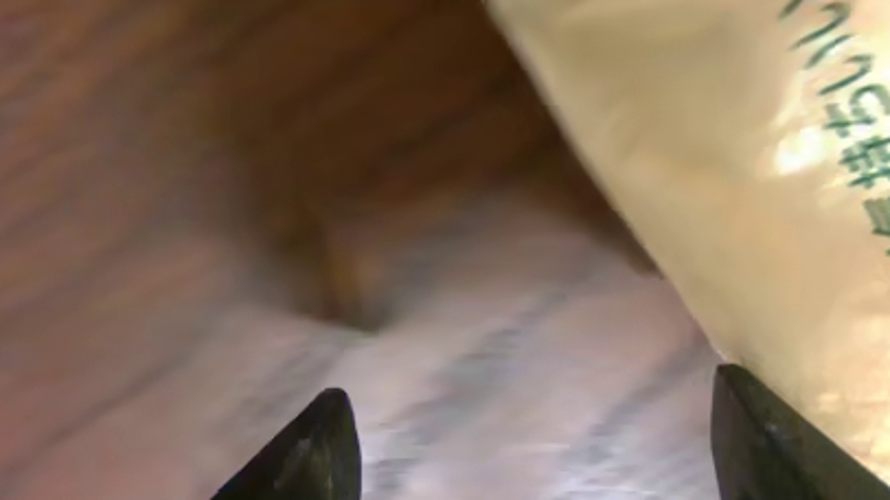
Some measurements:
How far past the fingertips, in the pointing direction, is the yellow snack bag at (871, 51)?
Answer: 0.5 cm
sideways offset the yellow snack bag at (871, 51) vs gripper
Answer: 3.9 cm right
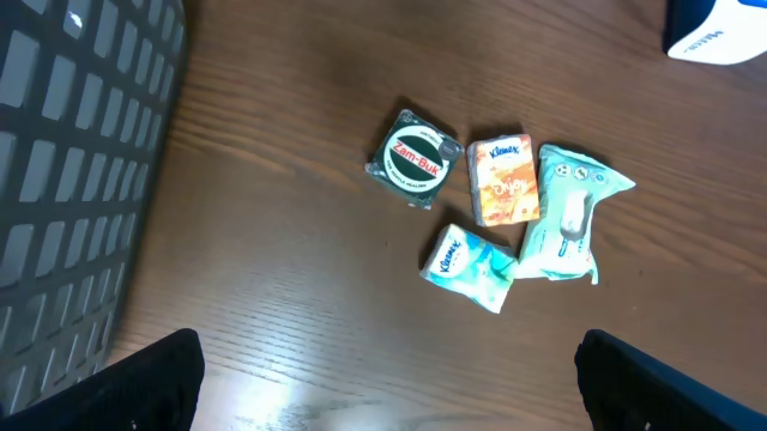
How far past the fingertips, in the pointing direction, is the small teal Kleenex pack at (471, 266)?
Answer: 20.1 cm
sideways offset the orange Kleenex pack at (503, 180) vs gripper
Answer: 10.0 cm right
